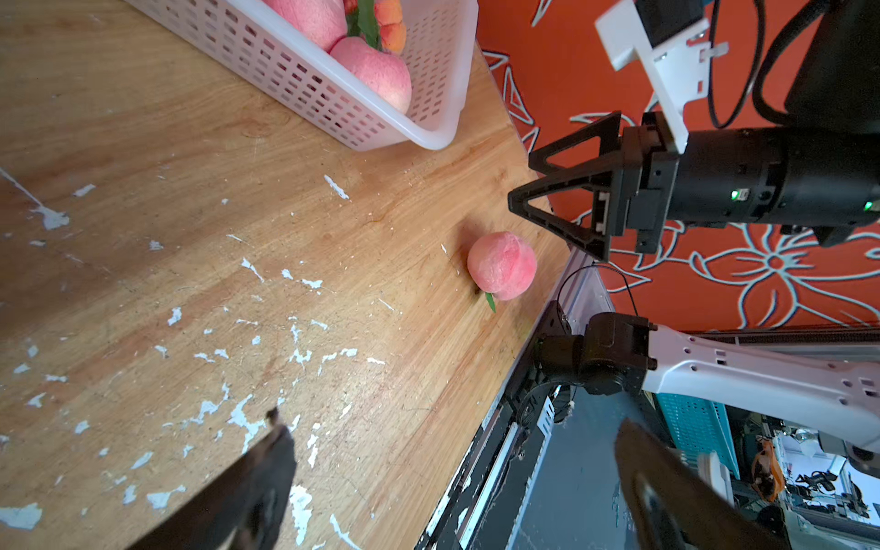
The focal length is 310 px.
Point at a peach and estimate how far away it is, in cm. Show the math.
Location: (502, 262)
Edges: (473, 245), (530, 284)
Span in pixels = √((530 - 473)² + (284 - 245)²) = 69 px
Actual span ≈ 7.9 cm
Depth = focal length · actual span / span in pixels = 310 · 7.9 / 69 = 35.5 cm
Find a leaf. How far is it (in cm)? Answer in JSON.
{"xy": [368, 24], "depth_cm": 25.5}
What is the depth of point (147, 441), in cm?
18.0
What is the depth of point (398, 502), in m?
0.277
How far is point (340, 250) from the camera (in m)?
0.283
